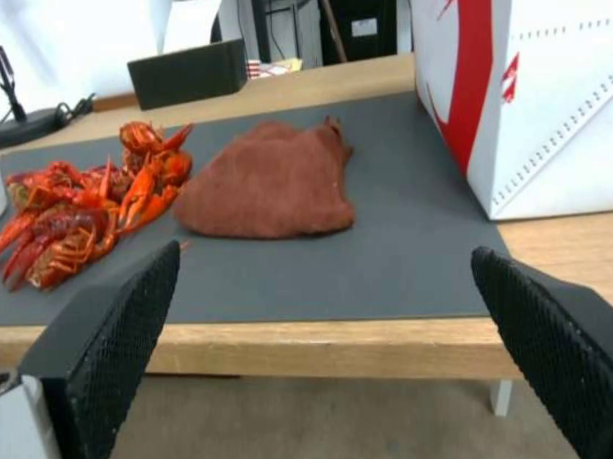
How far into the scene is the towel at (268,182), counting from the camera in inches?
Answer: approximately 13.3 inches
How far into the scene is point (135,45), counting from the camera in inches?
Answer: approximately 33.3 inches
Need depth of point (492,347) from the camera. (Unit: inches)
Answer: approximately 7.7 inches
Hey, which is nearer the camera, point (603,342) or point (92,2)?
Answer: point (603,342)
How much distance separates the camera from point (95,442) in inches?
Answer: approximately 2.7 inches
